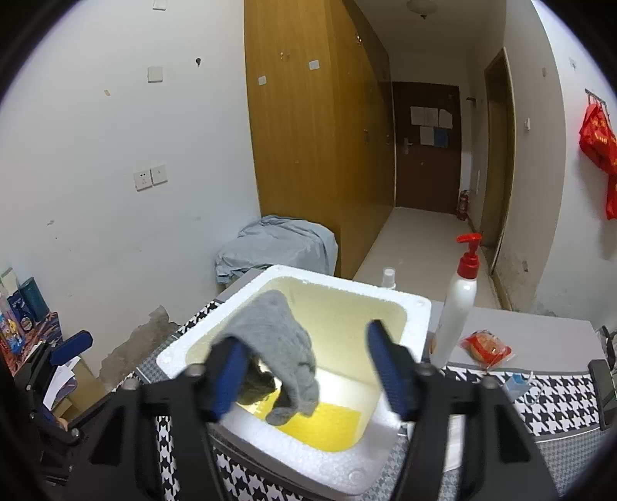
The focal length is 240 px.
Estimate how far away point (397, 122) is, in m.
2.903
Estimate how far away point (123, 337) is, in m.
0.806
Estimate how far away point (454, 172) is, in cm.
283.7
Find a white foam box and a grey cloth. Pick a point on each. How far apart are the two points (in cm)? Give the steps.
White foam box: pixel (335, 310), depth ≈ 23.7 cm
Grey cloth: pixel (270, 241), depth ≈ 132.5 cm
Difference across the image ≈ 29.6 cm
Depth difference = 132.5 - 23.7 = 108.8 cm
Straight-line distance = sqrt(difference across the image^2 + depth difference^2) = sqrt(29.6^2 + 108.8^2) = 112.8 cm
